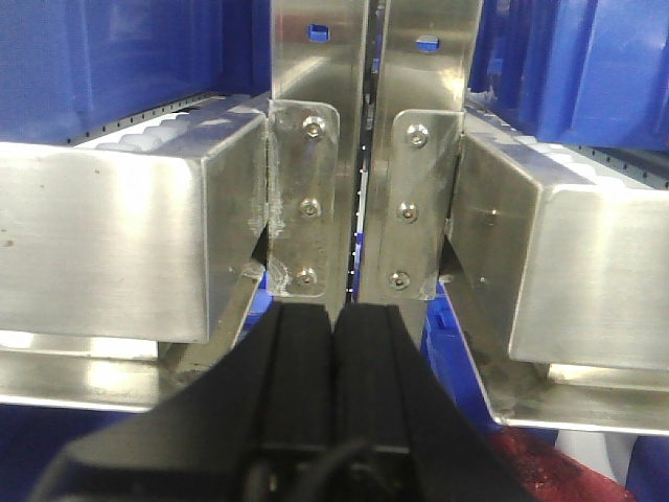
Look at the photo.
3D dist the spot at pixel 536,403 to the spot at pixel 216,306: 5.8 in
distance from the spot at pixel 411,289 to the spot at pixel 431,135: 4.1 in
more remote of the spot at pixel 319,78 and the spot at pixel 536,403: the spot at pixel 319,78
camera range to the spot at pixel 411,289: 13.3 in
the spot at pixel 216,306 or the spot at pixel 249,301 in front: the spot at pixel 216,306
the spot at pixel 560,388 distance from lens: 9.4 in
the spot at pixel 431,135 z distance from camera: 11.4 in
